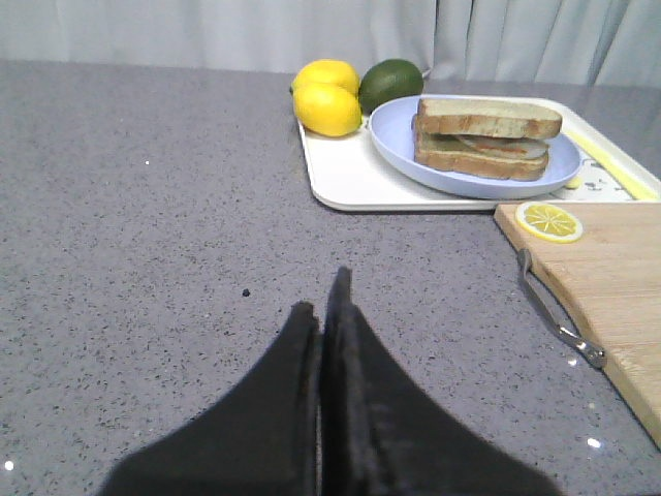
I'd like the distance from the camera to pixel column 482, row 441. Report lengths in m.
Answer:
Pixel column 482, row 441 sits about 0.067 metres away.
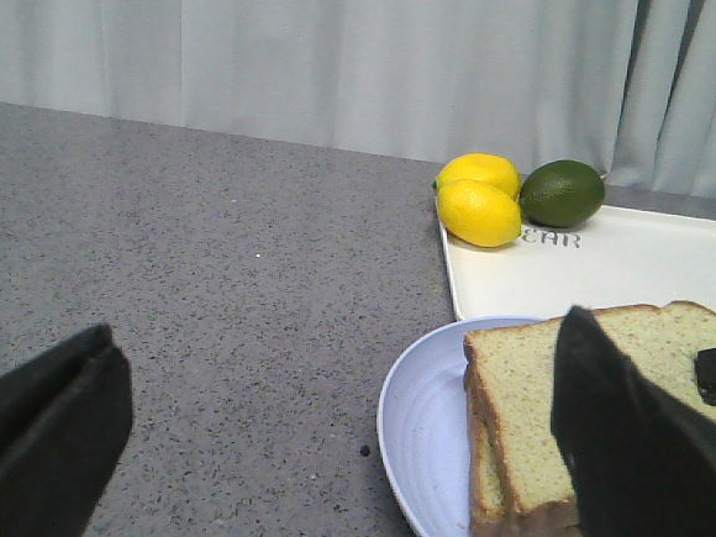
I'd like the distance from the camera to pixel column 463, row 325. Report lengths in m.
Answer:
Pixel column 463, row 325 sits about 0.395 metres away.
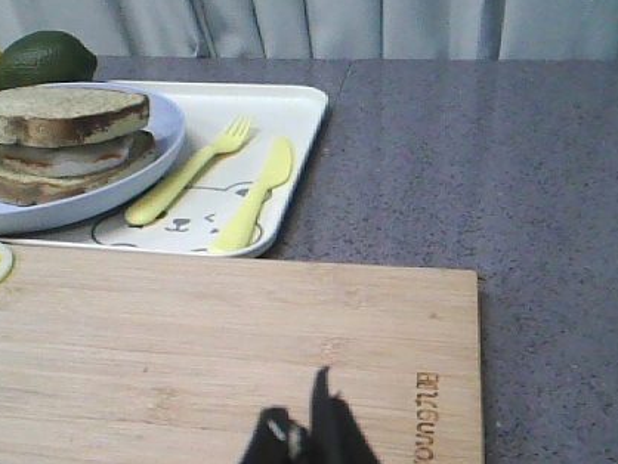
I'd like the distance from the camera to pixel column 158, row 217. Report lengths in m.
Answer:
Pixel column 158, row 217 sits about 0.489 metres away.
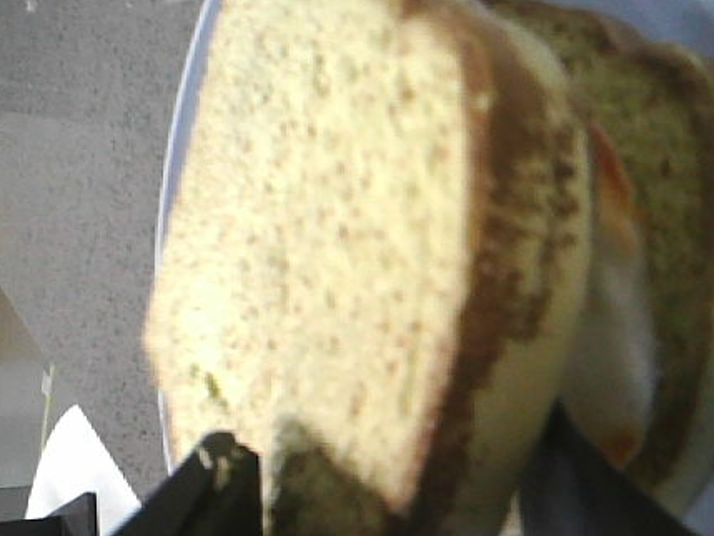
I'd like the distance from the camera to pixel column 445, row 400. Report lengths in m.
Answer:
Pixel column 445, row 400 sits about 0.083 metres away.
